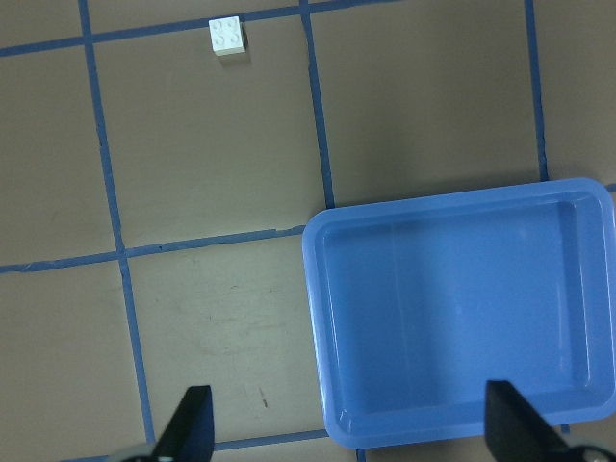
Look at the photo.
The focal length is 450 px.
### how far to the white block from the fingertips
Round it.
Estimated at 0.42 metres.

